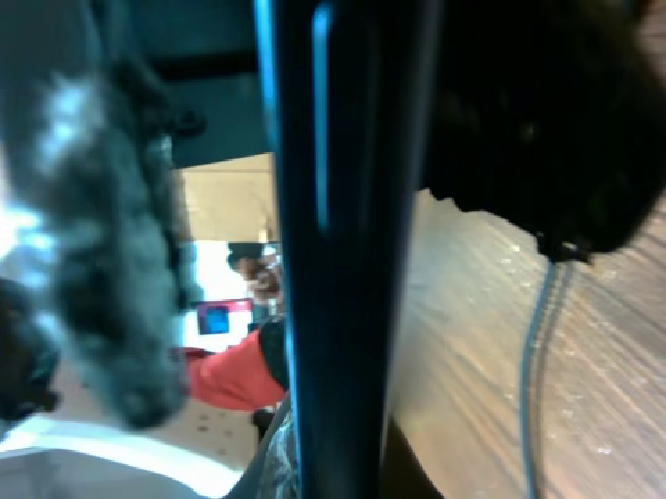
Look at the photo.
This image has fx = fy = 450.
Q: Quick one: depth of the spot at pixel (568,341)? (in m) Round it.
A: 0.19m
Q: For this image, determine the depth of the spot at pixel (458,422). (in m) Round it.
A: 0.30m
Q: Is the spot at pixel (655,387) nearer than 0.075m to the camera or not? Yes or no?
A: no
Q: What's the length of the vector from the spot at pixel (655,387) to the spot at pixel (458,422)? (in m) Round it.
A: 0.17m
Q: How much further from the camera does the spot at pixel (436,431) appear to be than the spot at pixel (652,301)? (in m) Round it.
A: 0.19m
Q: At what distance from the camera does the spot at pixel (618,397) appear? (in m) Round it.
A: 0.16m
Q: Quick sanity check: the spot at pixel (662,349) more than 0.09m out from the camera? Yes or no?
A: yes
